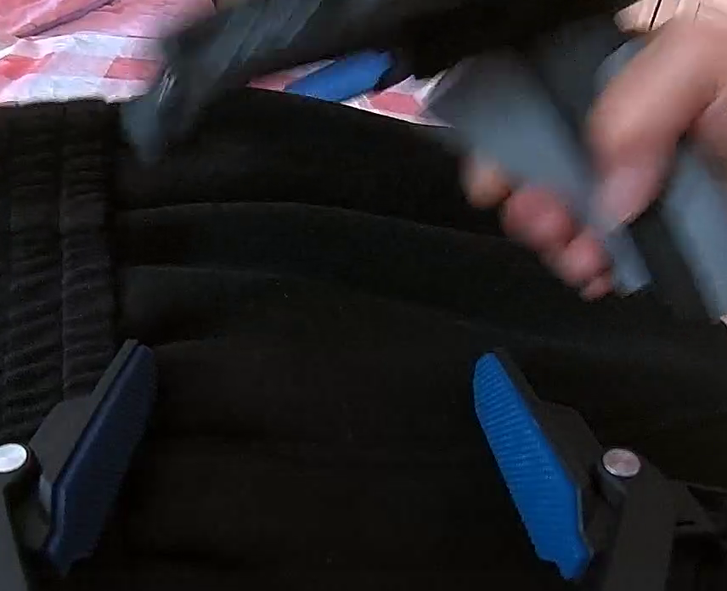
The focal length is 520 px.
Prompt: What distance separates the ribbed waistband @ [40, 245] from the camera? A rough figure will do. Tell me briefly.
Response: Estimated at 13 cm.

Prompt: What's the camera depth reading for point [310, 520]? A rough figure will do. Tell me briefly.
Response: Somewhere near 10 cm.

Prompt: How far away does point [255, 444] sit from the point where this was shot? A rough figure will do. Tell me briefly.
Response: Roughly 11 cm from the viewpoint.

Prompt: Estimate the camera's range to the black pants @ [320, 313]. A rough figure will do. Tell me briefly.
Response: 14 cm or so.

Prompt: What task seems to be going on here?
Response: Handling or folding a garment

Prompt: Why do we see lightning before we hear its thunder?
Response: Light travels through air much faster than sound does.

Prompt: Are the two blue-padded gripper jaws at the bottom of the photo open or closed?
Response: Open

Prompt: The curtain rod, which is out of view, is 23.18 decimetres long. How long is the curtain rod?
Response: 23.18 decimetres

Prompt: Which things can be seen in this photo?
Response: A black garment with an elastic band, a checked cloth, a person's hand, a blurry dark grey device and two blue-padded gripper jaws.

